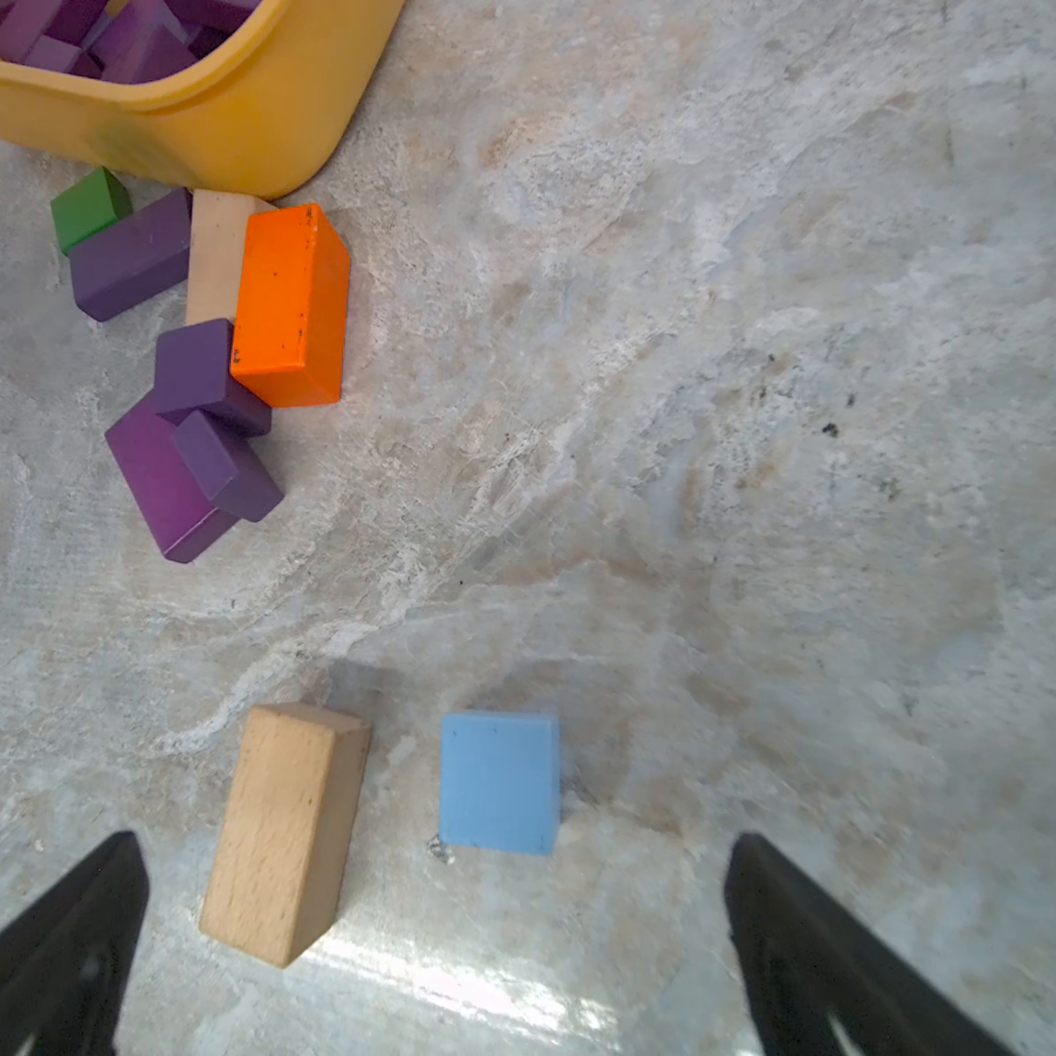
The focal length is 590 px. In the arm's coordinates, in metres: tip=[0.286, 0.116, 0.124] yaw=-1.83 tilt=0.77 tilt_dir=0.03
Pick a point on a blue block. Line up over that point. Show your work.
Blue block: pixel (498, 785)
Going straight down, the gripper lands at: (527, 792)
Gap right in the image ≈ -0.009 m
Gap up in the image ≈ 0.001 m
Image right, in the arm's axes = (cos(yaw), sin(yaw)) = (cos(-1.83), sin(-1.83)) = (-0.256, -0.967)
Image up, in the arm's axes = (-sin(yaw), cos(yaw)) = (0.967, -0.256)
Move = gap right · image right + gap up · image up = -0.009 · (-0.256, -0.967) + 0.001 · (0.967, -0.256) = (0.003, 0.008) m
New position = tip + move = (0.286, 0.116) + (0.003, 0.008) = (0.289, 0.124) m
Length of the move = √(0.003² + 0.008²) = 0.009 m
Lined up before the move (within 0.02 m)? 0.009 < 0.02, so yes
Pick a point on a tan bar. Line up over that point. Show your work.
Tan bar: pixel (288, 832)
Going straight down, the gripper lands at: (527, 792)
Gap right in the image ≈ -0.076 m
Gap up in the image ≈ -0.015 m
Image right, in the arm's axes = (cos(yaw), sin(yaw)) = (cos(-1.83), sin(-1.83)) = (-0.256, -0.967)
Image up, in the arm's axes = (-sin(yaw), cos(yaw)) = (0.967, -0.256)
Move = gap right · image right + gap up · image up = -0.076 · (-0.256, -0.967) + (-0.015) · (0.967, -0.256) = (0.005, 0.077) m
New position = tip + move = (0.286, 0.116) + (0.005, 0.077) = (0.291, 0.193) m
Length of the move = √(0.005² + 0.077²) = 0.077 m
Lined up before the move (within 0.02 m)? 0.077 ≥ 0.02, so no
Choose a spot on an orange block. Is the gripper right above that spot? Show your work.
Orange block: pixel (290, 307)
Going straight down, the gripper lands at: (527, 792)
Gap right in the image ≈ -0.084 m
Gap up in the image ≈ 0.156 m
Image right, in the arm's axes = (cos(yaw), sin(yaw)) = (cos(-1.83), sin(-1.83)) = (-0.256, -0.967)
Image up, in the arm's axes = (-sin(yaw), cos(yaw)) = (0.967, -0.256)
Move = gap right · image right + gap up · image up = -0.084 · (-0.256, -0.967) + 0.156 · (0.967, -0.256) = (0.172, 0.041) m
New position = tip + move = (0.286, 0.116) + (0.172, 0.041) = (0.458, 0.157) m
Length of the move = √(0.172² + 0.041²) = 0.177 m
Lined up (within 0.02 m)? 0.177 ≥ 0.02, so no
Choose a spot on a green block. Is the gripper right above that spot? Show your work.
Green block: pixel (91, 209)
Going straight down, the gripper lands at: (527, 792)
Gap right in the image ≈ -0.205 m
Gap up in the image ≈ 0.234 m
Image right, in the arm's axes = (cos(yaw), sin(yaw)) = (cos(-1.83), sin(-1.83)) = (-0.256, -0.967)
Image up, in the arm's axes = (-sin(yaw), cos(yaw)) = (0.967, -0.256)
Move = gap right · image right + gap up · image up = -0.205 · (-0.256, -0.967) + 0.234 · (0.967, -0.256) = (0.279, 0.138) m
New position = tip + move = (0.286, 0.116) + (0.279, 0.138) = (0.565, 0.254) m
Length of the move = √(0.279² + 0.138²) = 0.311 m
Lined up (within 0.02 m)? 0.311 ≥ 0.02, so no
